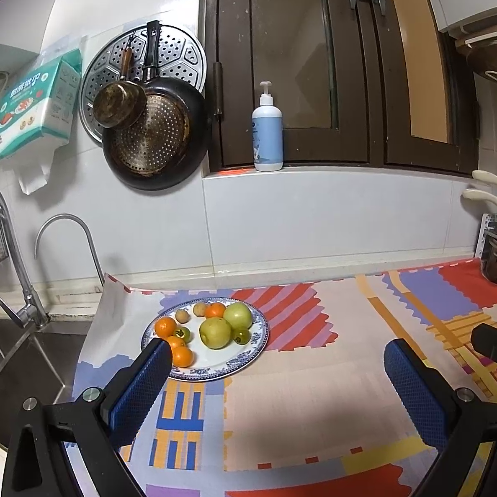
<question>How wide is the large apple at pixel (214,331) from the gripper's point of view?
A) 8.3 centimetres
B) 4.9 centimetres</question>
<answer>B)</answer>
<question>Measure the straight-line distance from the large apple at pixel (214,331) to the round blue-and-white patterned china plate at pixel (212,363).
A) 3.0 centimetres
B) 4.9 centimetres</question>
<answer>B)</answer>
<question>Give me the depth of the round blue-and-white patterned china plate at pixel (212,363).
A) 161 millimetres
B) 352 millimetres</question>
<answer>B)</answer>
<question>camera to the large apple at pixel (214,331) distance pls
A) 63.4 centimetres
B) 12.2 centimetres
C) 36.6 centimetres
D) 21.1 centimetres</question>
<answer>C)</answer>
